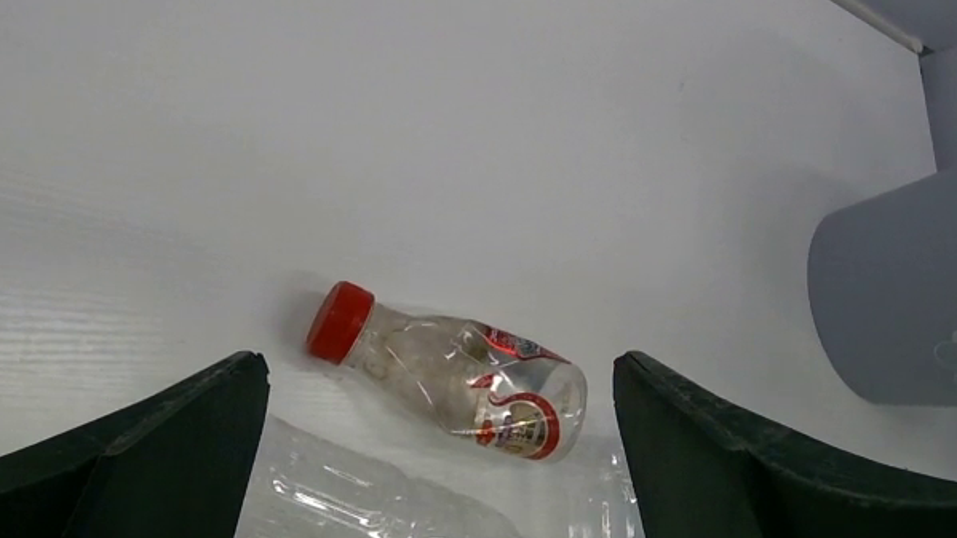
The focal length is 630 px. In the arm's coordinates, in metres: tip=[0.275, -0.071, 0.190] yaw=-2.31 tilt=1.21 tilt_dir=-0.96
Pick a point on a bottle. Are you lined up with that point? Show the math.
Bottle: at (494, 388)
Spot straight below the gripper: (267, 409)
Error right in the picture ≈ 0.105 m
Error up in the picture ≈ 0.011 m
Picture right, in the arm's axes = (cos(yaw), sin(yaw)) = (cos(-2.31), sin(-2.31)) = (-0.674, -0.739)
Picture up, in the arm's axes = (-sin(yaw), cos(yaw)) = (0.739, -0.674)
Move = error right · picture right + error up · picture up = 0.105 · (-0.674, -0.739) + 0.011 · (0.739, -0.674) = (-0.063, -0.085) m
Target = tip + move = (0.275, -0.071) + (-0.063, -0.085) = (0.212, -0.156) m
Distance to move = √((-0.063)² + (-0.085)²) = 0.106 m
Lined up (within 0.02 m)? 0.106 ≥ 0.02, so no
